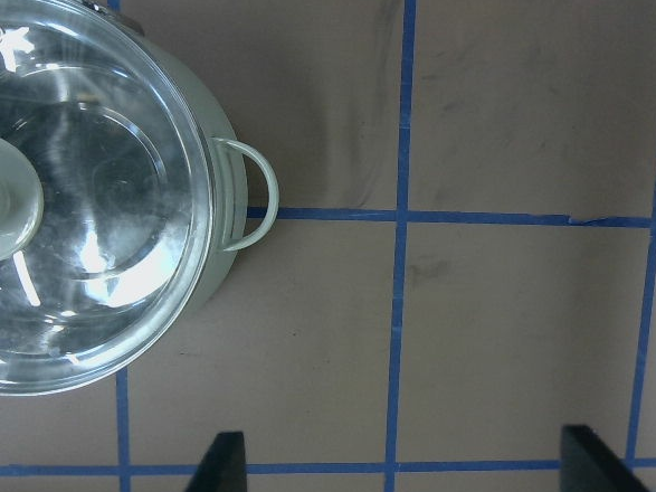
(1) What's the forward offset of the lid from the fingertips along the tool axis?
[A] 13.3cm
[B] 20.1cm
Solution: B
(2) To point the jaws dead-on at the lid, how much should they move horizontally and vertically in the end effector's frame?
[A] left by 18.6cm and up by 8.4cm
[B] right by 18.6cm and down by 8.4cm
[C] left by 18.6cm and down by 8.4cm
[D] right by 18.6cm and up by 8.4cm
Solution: A
